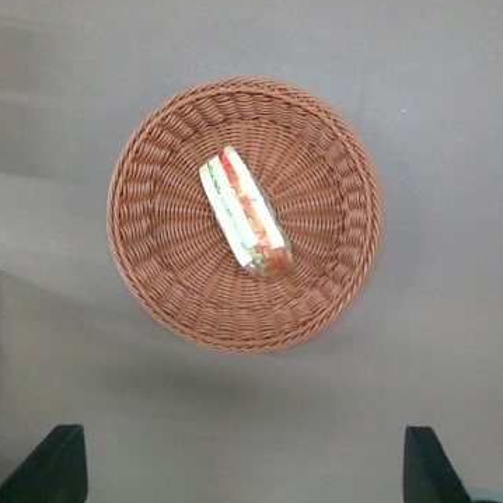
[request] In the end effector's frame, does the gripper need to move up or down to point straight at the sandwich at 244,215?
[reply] Up
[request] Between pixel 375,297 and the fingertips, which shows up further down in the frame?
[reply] The fingertips
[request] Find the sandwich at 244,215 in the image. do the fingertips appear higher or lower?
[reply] Lower
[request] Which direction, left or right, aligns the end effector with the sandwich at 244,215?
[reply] Left
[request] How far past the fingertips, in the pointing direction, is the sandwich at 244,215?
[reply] 37.9 centimeters
